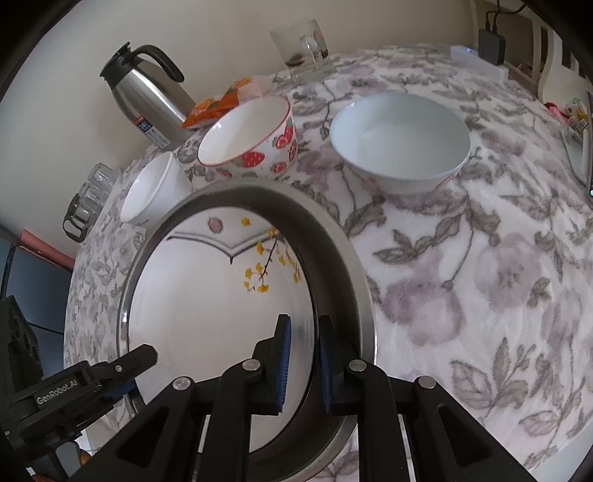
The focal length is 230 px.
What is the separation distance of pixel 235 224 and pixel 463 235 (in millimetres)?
177

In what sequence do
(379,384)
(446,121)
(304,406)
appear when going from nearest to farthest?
(379,384)
(304,406)
(446,121)

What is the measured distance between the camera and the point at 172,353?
16.6cm

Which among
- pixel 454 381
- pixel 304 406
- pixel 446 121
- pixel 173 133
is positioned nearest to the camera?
pixel 304 406

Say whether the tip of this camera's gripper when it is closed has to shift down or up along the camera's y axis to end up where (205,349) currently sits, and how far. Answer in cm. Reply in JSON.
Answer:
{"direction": "down", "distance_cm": 3.3}

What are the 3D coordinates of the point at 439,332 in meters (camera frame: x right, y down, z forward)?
(0.097, 0.049, 0.132)

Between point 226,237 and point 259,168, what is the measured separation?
0.079 meters

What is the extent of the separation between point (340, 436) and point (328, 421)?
0.035 feet

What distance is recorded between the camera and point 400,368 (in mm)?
134

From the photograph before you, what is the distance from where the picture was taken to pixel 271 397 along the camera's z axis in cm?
6.5

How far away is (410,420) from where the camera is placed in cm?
5.6

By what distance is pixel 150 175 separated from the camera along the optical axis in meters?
0.283

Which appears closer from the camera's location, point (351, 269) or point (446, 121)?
point (351, 269)

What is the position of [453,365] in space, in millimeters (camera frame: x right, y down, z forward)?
(105, 71, 120)

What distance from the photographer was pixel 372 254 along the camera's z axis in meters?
0.170

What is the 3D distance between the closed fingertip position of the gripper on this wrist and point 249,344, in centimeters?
4.4

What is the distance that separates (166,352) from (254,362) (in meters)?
0.141

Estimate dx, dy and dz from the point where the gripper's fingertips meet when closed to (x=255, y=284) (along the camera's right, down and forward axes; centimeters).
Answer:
(-3.2, -2.1, 2.6)

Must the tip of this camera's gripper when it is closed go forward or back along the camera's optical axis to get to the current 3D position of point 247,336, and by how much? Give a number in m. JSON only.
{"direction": "forward", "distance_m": 0.019}

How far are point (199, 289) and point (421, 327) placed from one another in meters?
0.175

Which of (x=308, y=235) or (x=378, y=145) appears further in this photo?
(x=378, y=145)

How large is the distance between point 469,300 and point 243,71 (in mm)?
588

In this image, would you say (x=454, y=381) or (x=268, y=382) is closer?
(x=268, y=382)

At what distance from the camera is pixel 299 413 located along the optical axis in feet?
0.307

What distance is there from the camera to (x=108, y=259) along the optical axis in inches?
13.61

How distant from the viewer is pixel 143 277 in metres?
0.178

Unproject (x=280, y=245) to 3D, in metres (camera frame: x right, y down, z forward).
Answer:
(-0.012, -0.010, 0.137)
